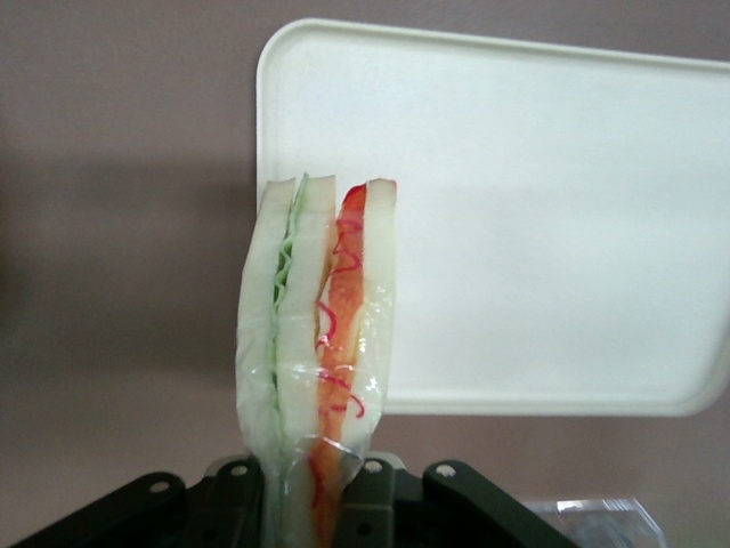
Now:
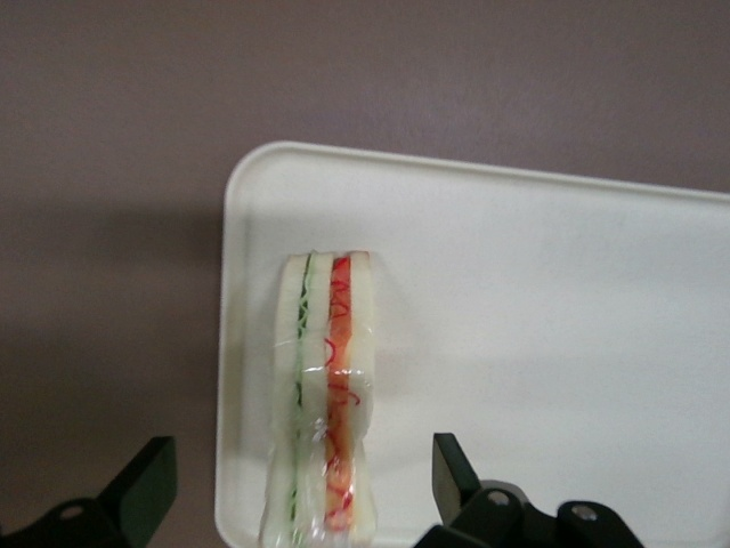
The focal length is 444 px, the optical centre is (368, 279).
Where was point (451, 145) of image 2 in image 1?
[462, 19]
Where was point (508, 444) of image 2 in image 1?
[512, 302]
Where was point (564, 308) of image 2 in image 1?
[563, 176]
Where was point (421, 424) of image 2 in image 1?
[436, 286]
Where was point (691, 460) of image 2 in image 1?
[669, 312]
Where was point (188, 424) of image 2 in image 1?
[233, 292]
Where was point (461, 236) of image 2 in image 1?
[471, 110]
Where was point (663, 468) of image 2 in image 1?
[644, 320]
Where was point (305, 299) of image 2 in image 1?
moved
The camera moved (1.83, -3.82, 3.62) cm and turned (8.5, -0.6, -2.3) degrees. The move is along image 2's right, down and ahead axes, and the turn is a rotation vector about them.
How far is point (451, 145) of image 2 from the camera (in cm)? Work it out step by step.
In image 1: (462, 19)
Lens distortion: small
With the camera's turn undone = (462, 19) rotated by (-8.5, 0.6, 2.3) degrees = (469, 104)
Parallax in y = 104 - 145 = -41 px
Pixels from centre = 104 - 279 = -175 px
Depth = (focal length * move down - pixels from centre * move ahead) / parallax = (444 * (-3.82) - (-175) * 3.62) / (-41) = (-1696.08 - (-633.5)) / (-41) = -1062.58 / (-41) = 25.9 cm
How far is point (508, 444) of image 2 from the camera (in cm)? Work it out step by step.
In image 1: (512, 302)
Lens distortion: small
With the camera's turn undone = (512, 302) rotated by (-8.5, 0.6, 2.3) degrees = (518, 375)
Parallax in y = 375 - 444 = -69 px
Pixels from centre = 375 - 279 = 96 px
Depth = (focal length * move down - pixels from centre * move ahead) / parallax = (444 * (-3.82) - 96 * 3.62) / (-69) = (-1696.08 - 347.52) / (-69) = -2043.6 / (-69) = 29.6 cm
